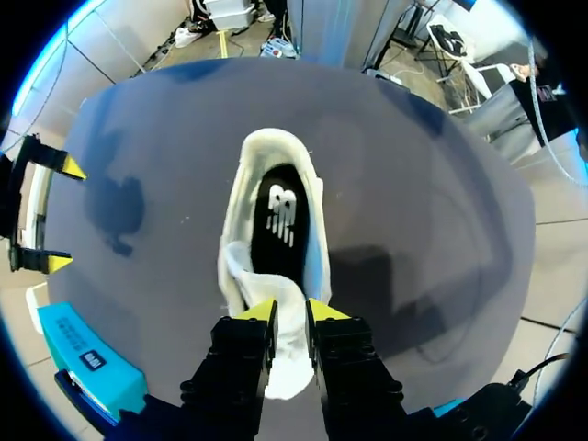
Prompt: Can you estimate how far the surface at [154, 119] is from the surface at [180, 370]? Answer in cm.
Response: About 44.0 centimetres, straight-line.

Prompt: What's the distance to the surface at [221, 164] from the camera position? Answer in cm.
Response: The surface at [221, 164] sits about 23.9 centimetres away.

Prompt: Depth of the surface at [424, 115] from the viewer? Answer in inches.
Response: Maybe 9.6 inches.

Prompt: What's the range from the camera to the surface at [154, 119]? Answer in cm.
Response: I'd say 24.8 centimetres.

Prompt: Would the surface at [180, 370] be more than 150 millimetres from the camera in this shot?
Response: Yep

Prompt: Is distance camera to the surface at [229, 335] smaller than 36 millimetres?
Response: Nope

